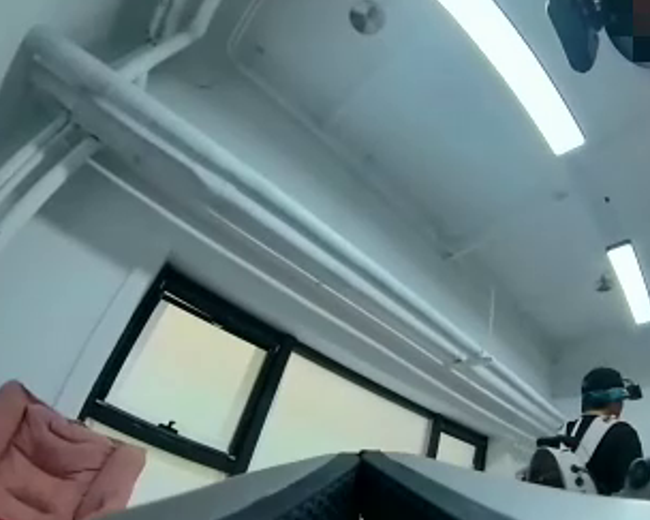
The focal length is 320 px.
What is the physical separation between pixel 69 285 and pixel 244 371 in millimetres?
1090

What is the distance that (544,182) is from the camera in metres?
2.105

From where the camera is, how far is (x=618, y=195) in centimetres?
193.8

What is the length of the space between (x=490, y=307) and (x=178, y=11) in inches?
134.38

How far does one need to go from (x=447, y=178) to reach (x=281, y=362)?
184.7 centimetres

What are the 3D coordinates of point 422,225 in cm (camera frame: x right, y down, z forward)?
(83.3, -30.1, 269.0)

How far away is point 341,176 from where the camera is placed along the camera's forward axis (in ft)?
7.582

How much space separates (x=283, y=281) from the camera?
1.909 meters

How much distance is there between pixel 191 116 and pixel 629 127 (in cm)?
278.9

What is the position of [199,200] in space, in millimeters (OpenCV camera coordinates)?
(-606, -294, 1517)

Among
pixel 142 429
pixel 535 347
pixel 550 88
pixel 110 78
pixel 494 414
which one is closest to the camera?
pixel 110 78

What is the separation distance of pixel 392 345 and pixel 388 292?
66.4 cm

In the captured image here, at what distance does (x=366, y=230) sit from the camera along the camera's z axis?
226.3 centimetres

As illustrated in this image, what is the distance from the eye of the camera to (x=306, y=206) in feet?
6.607

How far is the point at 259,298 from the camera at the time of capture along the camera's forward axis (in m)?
1.798

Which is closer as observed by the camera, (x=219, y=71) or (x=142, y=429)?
(x=142, y=429)

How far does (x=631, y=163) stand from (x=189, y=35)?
2.971 meters

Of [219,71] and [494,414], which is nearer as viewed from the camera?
[219,71]

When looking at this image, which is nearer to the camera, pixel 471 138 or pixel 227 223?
pixel 227 223

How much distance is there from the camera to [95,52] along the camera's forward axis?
1.524 meters

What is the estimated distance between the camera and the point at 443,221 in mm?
2737

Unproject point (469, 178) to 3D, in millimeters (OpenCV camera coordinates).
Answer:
(1108, -644, 2330)

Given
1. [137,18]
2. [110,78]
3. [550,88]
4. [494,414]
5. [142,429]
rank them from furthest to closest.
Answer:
1. [494,414]
2. [137,18]
3. [142,429]
4. [550,88]
5. [110,78]
